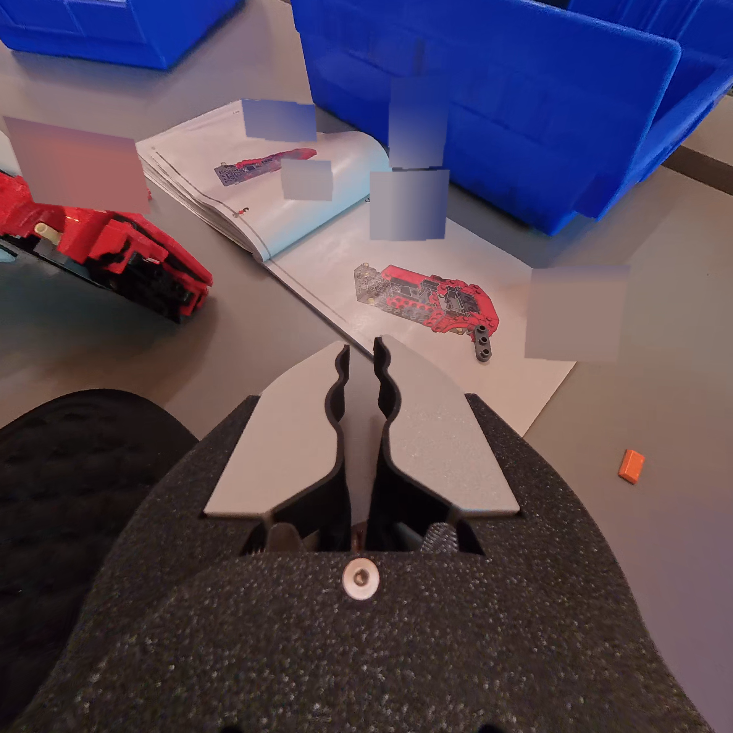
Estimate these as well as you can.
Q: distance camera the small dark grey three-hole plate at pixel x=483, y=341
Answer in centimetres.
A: 17.7 cm.
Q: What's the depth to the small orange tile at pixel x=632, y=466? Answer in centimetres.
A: 15.1 cm.
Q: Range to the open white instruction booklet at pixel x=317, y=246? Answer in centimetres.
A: 21.3 cm.
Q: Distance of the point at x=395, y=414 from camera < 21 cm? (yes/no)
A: Yes.
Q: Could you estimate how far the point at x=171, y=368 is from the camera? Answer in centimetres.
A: 17.0 cm.
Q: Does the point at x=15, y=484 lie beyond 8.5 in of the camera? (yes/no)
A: No.
